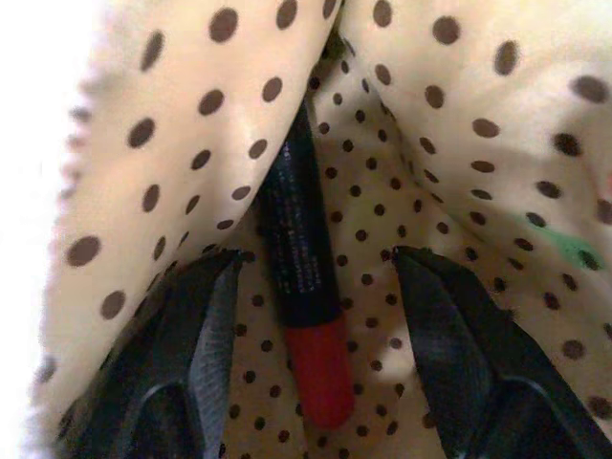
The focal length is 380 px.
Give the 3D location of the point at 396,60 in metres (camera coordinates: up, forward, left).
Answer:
(0.035, 0.077, -0.019)

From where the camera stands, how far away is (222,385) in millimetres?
75

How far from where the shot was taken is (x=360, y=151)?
11.5 centimetres

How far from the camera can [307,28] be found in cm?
6.7

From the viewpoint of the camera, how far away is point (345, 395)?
0.11 metres

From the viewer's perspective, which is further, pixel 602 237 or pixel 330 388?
pixel 330 388

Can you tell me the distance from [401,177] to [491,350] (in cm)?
6.3

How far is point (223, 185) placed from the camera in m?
0.08

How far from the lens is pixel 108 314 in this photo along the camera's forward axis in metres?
0.06

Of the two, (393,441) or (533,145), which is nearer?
(533,145)

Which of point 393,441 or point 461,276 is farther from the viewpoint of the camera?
point 393,441

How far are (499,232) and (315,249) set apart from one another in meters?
0.05

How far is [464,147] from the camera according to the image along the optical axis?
0.255 ft

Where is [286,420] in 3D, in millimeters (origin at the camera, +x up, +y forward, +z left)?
(-58, 112, 5)

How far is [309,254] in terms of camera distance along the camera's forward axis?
107mm

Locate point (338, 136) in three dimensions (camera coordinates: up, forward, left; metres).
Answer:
(0.028, 0.115, -0.011)

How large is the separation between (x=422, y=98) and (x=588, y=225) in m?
0.04

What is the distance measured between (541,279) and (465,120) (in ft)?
0.15

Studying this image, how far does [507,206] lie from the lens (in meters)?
0.08

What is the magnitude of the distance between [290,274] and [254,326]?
20 mm
